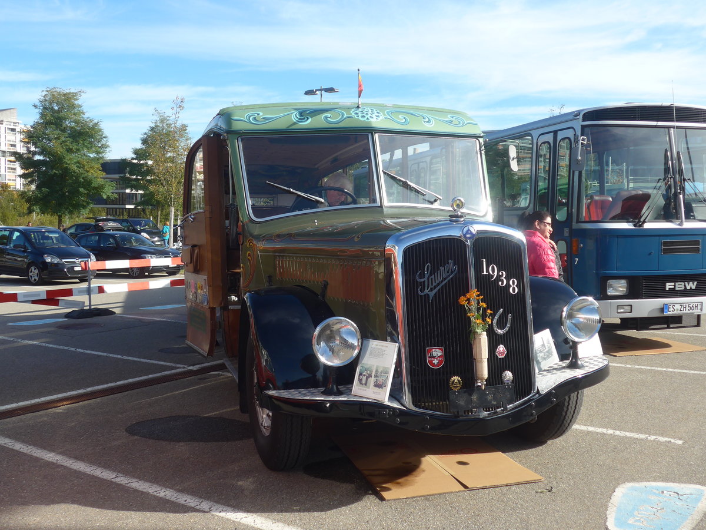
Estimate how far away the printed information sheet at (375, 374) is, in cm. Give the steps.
Endpoints: (381, 341), (369, 398)
Actual span ≈ 32.5 cm
Span in the image = √((381 − 369)² + (398 − 341)²) = 58 px
Focal length ≈ 680 px
Distance from the camera = focal length × actual span / span in the image = 680 × 32.5 / 58 = 381.0 cm
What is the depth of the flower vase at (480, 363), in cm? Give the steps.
Endpoints: (482, 332), (482, 388)
Actual span ≈ 32.2 cm
Span in the image = 388 − 332 = 56 px
Distance from the camera = focal length × actual span / span in the image = 680 × 32.2 / 56 = 391.0 cm
